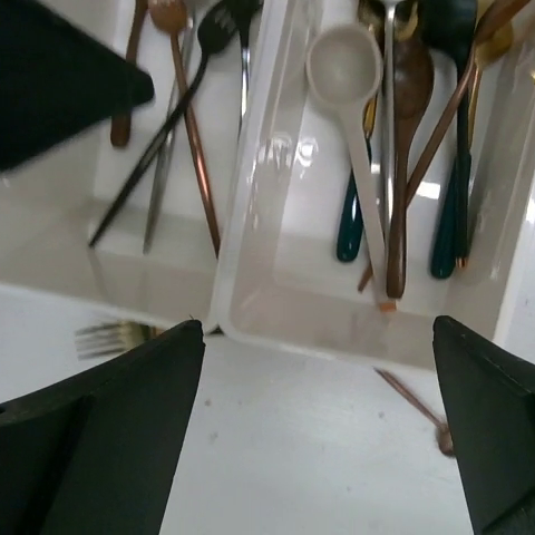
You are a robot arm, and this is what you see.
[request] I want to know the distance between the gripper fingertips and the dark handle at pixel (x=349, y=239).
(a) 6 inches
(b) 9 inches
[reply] a
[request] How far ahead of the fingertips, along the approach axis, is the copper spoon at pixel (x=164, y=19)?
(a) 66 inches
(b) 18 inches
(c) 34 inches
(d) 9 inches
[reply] d
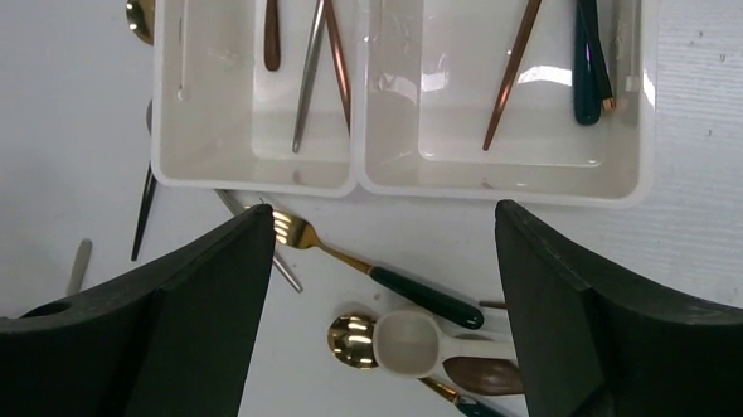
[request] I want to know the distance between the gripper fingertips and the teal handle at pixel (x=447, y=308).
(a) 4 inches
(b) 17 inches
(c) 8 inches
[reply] c
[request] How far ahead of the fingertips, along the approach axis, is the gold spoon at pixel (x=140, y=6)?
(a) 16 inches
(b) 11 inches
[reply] b
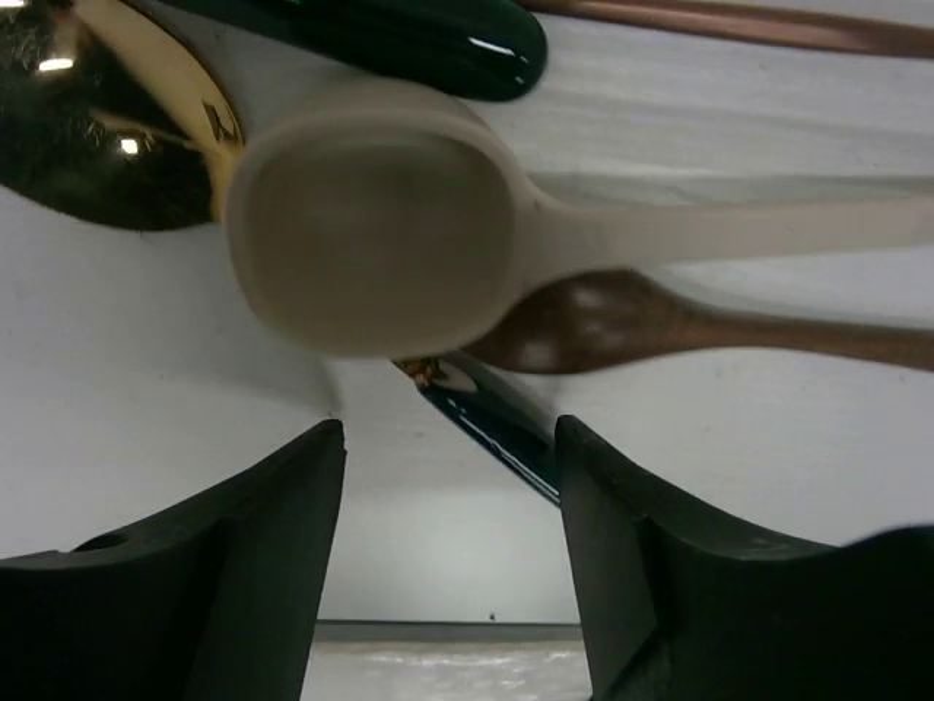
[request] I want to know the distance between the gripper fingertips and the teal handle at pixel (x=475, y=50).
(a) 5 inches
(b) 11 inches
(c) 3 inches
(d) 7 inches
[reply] c
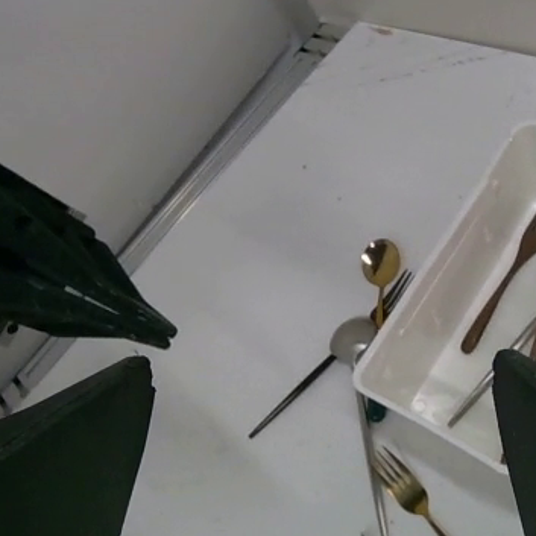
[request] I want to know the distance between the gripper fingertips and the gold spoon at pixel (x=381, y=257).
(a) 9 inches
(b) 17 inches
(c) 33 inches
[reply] b
